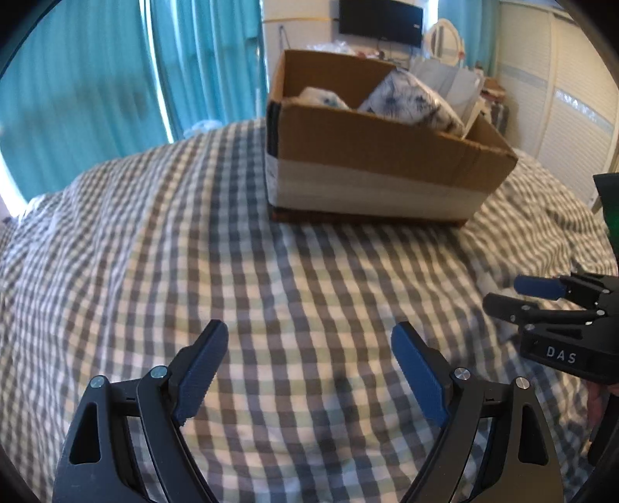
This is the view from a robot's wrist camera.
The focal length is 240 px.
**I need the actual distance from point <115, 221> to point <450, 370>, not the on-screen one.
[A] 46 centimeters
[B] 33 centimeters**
[B] 33 centimeters

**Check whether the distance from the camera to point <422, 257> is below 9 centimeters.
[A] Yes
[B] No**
[B] No

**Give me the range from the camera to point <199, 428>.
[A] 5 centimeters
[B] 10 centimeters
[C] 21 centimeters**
[B] 10 centimeters

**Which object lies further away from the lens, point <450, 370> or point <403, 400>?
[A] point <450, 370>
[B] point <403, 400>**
[B] point <403, 400>

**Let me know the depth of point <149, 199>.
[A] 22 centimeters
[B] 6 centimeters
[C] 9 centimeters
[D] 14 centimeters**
[A] 22 centimeters

